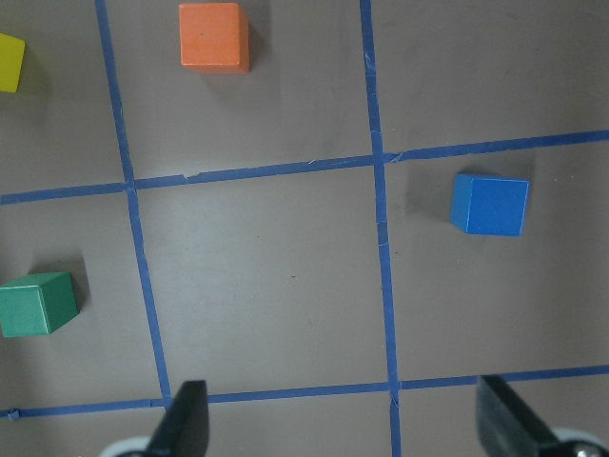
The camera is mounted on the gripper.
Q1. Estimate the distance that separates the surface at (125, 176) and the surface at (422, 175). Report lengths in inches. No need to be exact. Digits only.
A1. 11

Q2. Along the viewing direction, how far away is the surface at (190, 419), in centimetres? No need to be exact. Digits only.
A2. 13

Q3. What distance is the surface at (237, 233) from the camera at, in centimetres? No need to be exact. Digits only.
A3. 44

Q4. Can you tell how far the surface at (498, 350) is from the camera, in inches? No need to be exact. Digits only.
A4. 18

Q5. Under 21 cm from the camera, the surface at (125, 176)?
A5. no

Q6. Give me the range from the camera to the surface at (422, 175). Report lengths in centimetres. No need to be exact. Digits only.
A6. 42

